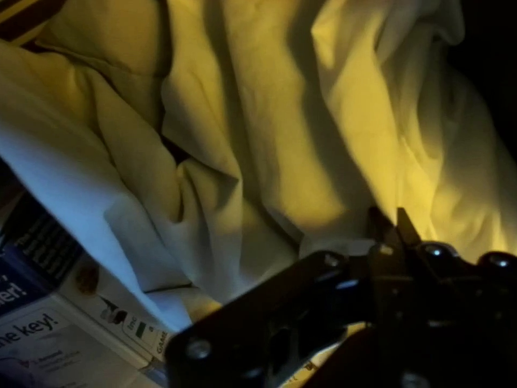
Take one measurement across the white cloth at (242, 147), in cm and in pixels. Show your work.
Physical size ~ 18.6 cm
Edge pixels: (20, 179), (488, 113)
Size in pixels = sqrt((488 - 20)**2 + (179 - 113)**2) = 473 px
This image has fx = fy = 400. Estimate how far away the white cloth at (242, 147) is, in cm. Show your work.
Depth = focal length * physical size / size in pixels = 400 * 18.6 / 473 = 15.7 cm
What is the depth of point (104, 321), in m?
0.194
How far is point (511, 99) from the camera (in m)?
0.162
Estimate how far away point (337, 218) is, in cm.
16.8
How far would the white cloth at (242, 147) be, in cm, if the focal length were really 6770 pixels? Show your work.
Depth = focal length * physical size / size in pixels = 6770 * 18.6 / 473 = 266.2 cm
